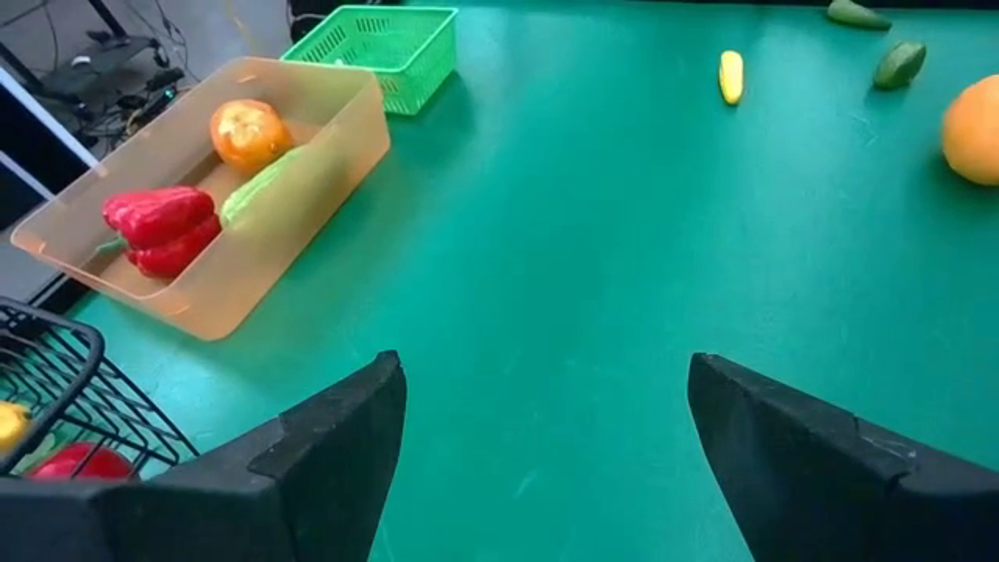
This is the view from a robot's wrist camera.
Please estimate how far the green cucumber located at (x=903, y=60) lies ahead of the gripper tips along its pointing axis. Answer in a sentence. Answer: It's 0.321m.
Please estimate how far the orange fruit located at (x=973, y=111) lies ahead of the gripper tips along its pointing axis. Answer in a sentence. Answer: It's 0.230m.
Please estimate how far the red pepper located at (x=164, y=219) lies ahead of the gripper tips along its pointing axis. Answer in a sentence. Answer: It's 0.274m.
